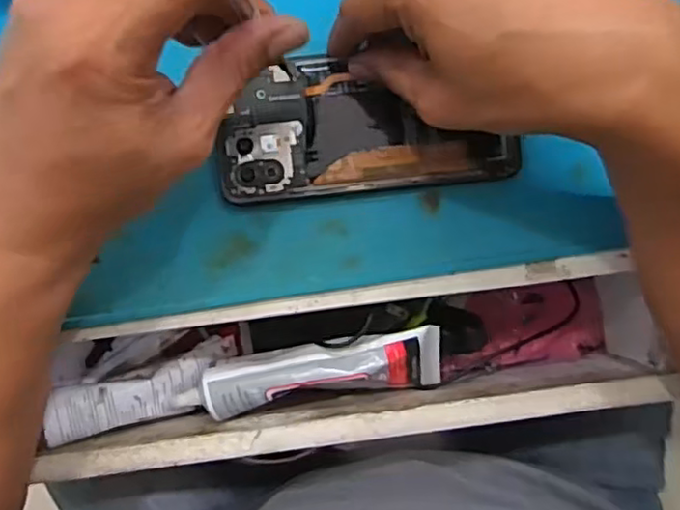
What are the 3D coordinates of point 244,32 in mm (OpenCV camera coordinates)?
(-39, -88, 263)

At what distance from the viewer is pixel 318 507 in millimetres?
384

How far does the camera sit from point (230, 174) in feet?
1.151

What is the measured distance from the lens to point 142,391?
0.402 metres

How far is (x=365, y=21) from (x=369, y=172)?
0.083 meters

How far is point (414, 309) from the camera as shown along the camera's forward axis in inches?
17.49

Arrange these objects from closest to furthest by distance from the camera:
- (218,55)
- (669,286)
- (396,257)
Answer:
(218,55)
(669,286)
(396,257)

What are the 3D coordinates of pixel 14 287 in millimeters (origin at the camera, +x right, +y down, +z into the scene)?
(-133, 14, 259)

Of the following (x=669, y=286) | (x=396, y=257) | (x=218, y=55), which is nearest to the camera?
(x=218, y=55)

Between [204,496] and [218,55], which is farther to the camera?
[204,496]

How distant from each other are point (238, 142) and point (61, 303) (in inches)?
4.98

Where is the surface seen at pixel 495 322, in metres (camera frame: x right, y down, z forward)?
(0.106, 0.047, 0.462)

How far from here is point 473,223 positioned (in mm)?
361

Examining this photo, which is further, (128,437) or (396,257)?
(128,437)

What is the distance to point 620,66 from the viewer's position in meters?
0.245

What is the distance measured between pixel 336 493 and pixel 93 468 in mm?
144

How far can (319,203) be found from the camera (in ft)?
1.159

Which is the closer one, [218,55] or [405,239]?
[218,55]

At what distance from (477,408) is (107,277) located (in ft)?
0.727

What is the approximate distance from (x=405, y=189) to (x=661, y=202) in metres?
0.121

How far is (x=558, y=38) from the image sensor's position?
9.69 inches

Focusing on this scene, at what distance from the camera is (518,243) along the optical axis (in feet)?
1.189

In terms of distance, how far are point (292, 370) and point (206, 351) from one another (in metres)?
0.065
